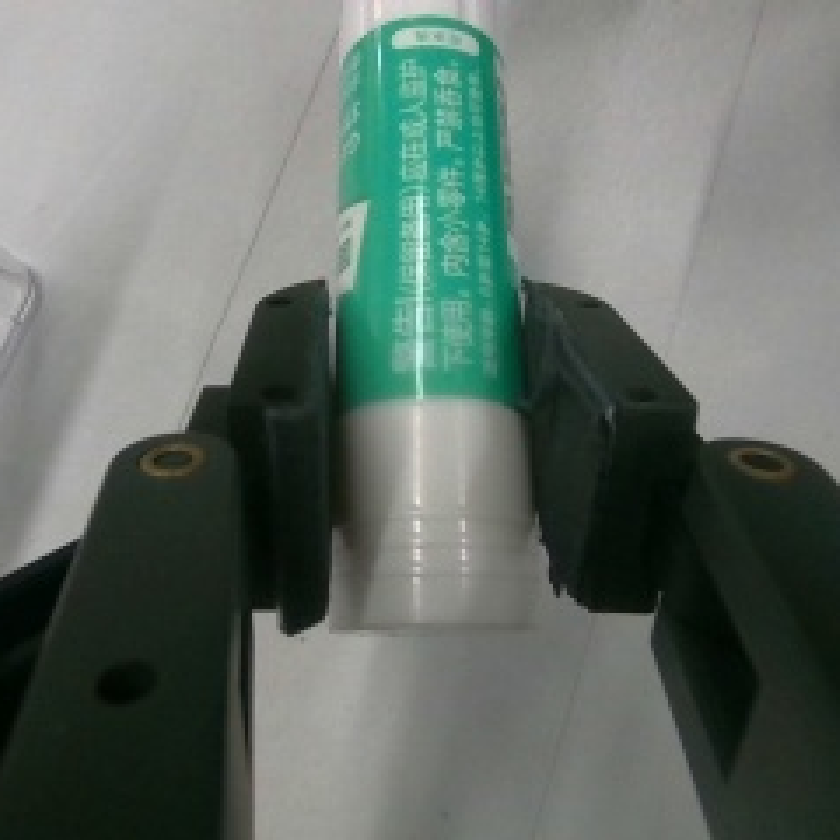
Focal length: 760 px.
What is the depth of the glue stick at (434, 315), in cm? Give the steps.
True size ≈ 2.1 cm
Edge pixels: (337, 315), (519, 315)
Size in pixels = 519 − 337 = 182 px
Depth = focal length × true size ÷ size in pixels = 760 × 2.1 ÷ 182 = 8.8 cm
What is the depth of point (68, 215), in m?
0.178
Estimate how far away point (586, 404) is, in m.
0.077
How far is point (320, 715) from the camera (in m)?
0.145
